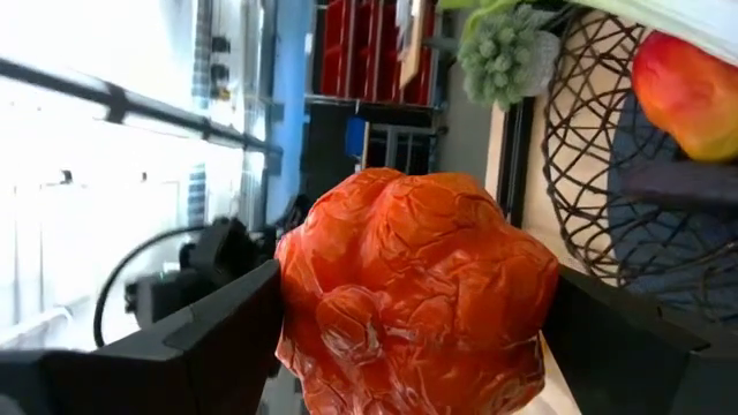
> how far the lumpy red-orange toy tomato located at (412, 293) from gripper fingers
About 0.03 meters
